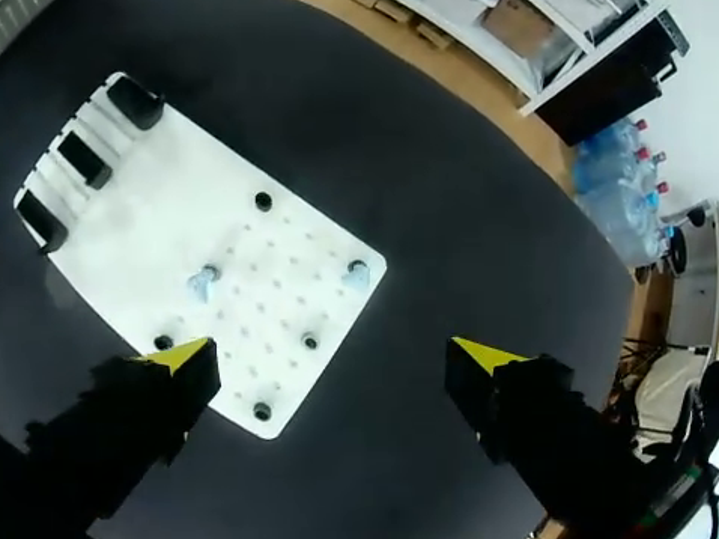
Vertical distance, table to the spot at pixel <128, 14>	0mm.
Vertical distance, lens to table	221mm.
